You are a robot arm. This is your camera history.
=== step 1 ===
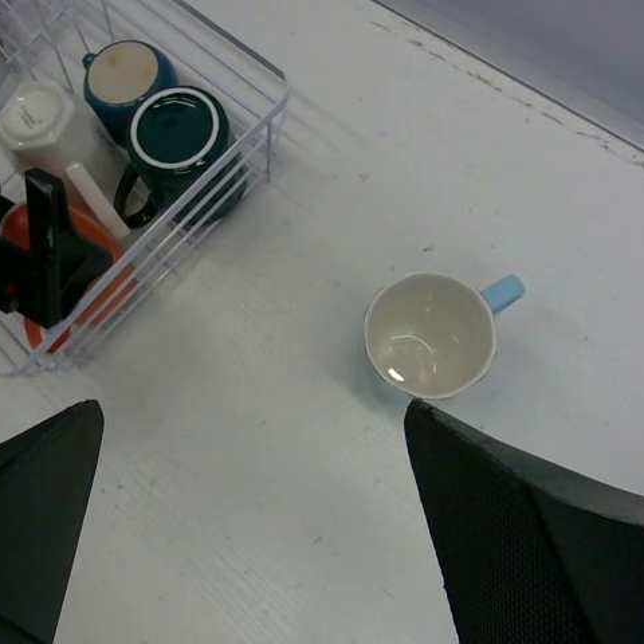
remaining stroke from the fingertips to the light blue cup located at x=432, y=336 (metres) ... 0.156
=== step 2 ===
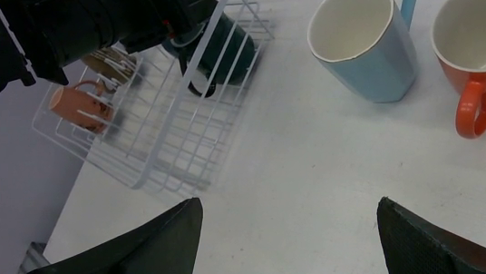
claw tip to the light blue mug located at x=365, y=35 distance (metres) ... 0.250
